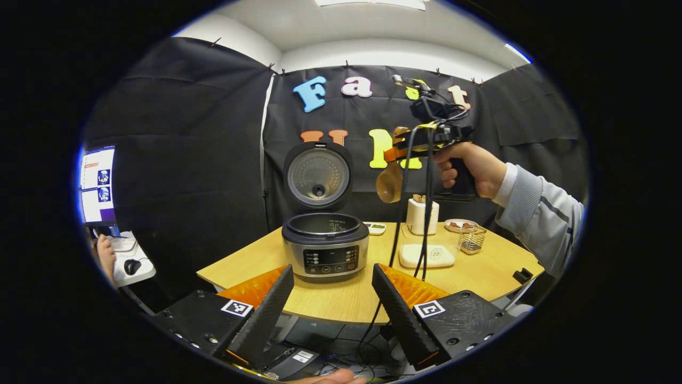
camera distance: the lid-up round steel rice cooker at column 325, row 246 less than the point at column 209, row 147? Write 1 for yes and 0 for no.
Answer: 1
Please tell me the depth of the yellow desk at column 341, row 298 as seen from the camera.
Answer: 311 millimetres
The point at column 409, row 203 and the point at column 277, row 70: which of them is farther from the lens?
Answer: The point at column 277, row 70
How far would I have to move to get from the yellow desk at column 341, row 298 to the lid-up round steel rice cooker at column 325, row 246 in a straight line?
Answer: 144 millimetres
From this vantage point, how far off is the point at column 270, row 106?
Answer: 1023 millimetres
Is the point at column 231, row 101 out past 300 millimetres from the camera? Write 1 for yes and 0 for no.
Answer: 1
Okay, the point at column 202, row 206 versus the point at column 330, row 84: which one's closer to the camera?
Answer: The point at column 202, row 206
